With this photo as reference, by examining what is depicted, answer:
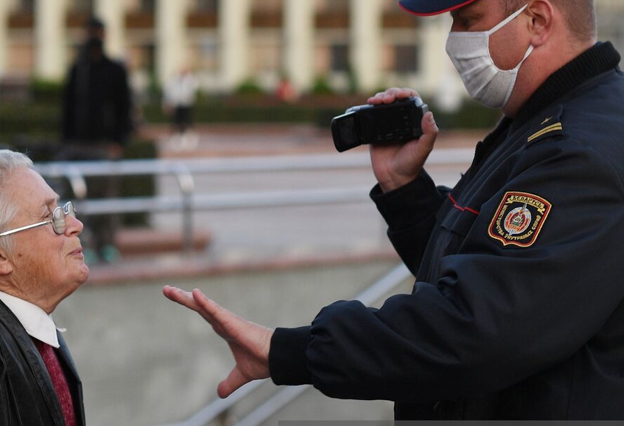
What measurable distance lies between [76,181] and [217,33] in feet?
191

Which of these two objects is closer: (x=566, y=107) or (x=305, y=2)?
(x=566, y=107)

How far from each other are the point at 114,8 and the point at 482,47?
66.6m

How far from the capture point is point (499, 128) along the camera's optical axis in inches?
119

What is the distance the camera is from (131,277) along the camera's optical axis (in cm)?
986

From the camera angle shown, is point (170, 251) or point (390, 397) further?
point (170, 251)

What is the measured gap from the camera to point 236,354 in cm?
285

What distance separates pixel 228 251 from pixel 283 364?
882cm

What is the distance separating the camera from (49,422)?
296cm

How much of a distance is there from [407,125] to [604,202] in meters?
0.85

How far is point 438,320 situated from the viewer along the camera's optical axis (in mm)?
2546

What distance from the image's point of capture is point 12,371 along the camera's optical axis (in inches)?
115

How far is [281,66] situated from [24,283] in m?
63.9

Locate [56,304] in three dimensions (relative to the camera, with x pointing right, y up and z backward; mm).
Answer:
(-562, -200, -3137)

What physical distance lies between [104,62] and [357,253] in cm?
249

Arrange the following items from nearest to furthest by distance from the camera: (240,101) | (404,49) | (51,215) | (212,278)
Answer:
(51,215) < (212,278) < (240,101) < (404,49)

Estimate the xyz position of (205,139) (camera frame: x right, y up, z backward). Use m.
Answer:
(-2.77, 1.92, -37.37)

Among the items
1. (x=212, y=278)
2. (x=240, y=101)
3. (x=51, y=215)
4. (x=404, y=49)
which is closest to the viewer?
(x=51, y=215)

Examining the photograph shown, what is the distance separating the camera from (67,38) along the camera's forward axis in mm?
69295

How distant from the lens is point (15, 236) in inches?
120

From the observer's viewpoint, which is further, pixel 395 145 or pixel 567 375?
pixel 395 145

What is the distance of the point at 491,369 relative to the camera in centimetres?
256

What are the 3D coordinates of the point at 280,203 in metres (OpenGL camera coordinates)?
(-0.23, 0.07, -10.65)
